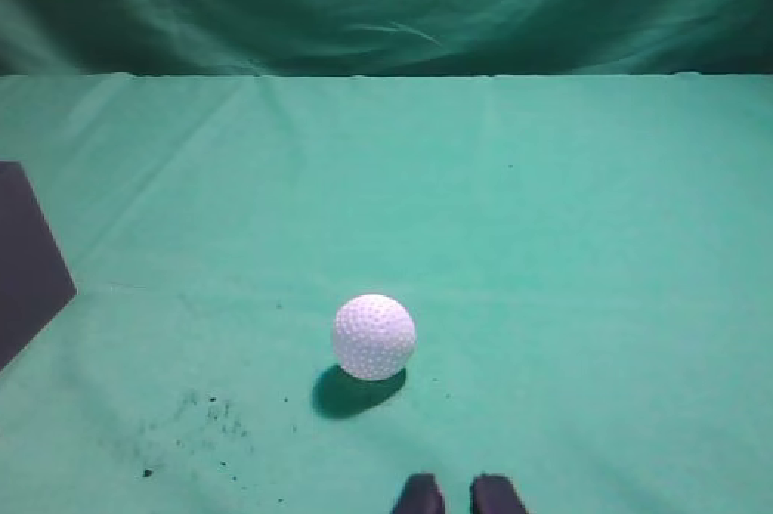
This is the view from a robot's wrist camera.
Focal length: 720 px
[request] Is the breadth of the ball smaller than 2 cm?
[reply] Nope.
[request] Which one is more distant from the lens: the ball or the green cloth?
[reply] The green cloth.
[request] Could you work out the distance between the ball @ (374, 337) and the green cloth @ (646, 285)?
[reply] 16.0 cm.
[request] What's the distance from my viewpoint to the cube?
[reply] 36.3 cm.
